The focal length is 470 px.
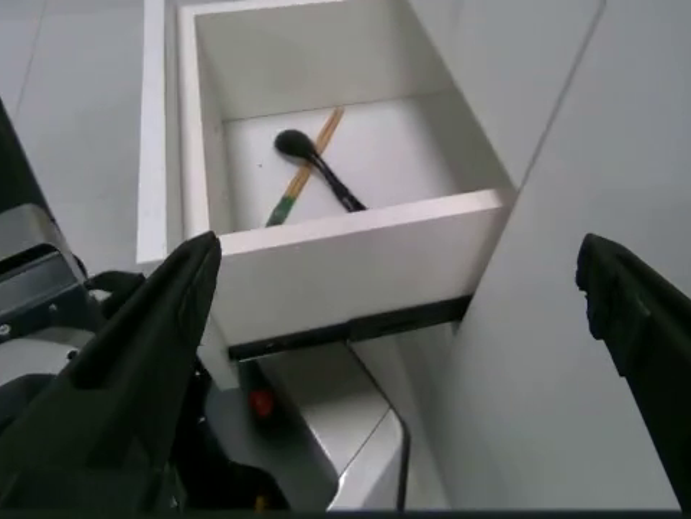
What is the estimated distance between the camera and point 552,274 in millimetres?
263

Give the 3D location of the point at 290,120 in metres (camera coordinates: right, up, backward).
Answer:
(-0.067, 0.168, -0.573)

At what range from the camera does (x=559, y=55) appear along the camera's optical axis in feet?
0.712

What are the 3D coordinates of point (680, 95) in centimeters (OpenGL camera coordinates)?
(11.5, 5.6, -15.5)

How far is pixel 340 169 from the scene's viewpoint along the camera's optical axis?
0.510 m

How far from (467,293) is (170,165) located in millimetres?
259

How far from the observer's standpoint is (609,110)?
19.1 centimetres

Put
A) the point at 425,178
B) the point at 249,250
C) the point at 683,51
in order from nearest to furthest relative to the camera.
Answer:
the point at 683,51
the point at 249,250
the point at 425,178

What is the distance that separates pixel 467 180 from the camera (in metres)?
0.484

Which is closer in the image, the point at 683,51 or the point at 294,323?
the point at 683,51

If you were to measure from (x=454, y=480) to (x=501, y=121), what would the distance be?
1.523 feet

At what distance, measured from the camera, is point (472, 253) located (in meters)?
0.355

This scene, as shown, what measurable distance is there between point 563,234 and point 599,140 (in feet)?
0.188

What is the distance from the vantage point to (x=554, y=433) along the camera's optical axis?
296 mm

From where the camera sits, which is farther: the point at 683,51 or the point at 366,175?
the point at 366,175

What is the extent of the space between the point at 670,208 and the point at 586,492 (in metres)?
0.191

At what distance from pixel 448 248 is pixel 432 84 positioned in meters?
0.323

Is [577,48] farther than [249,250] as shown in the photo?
No

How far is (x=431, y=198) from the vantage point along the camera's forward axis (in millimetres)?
478

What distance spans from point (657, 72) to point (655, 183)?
0.040 metres

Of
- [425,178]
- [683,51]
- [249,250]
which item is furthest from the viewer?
[425,178]

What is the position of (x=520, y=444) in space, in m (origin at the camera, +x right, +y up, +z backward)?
(0.134, -0.143, -0.354)

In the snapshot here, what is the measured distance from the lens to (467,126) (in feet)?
1.717
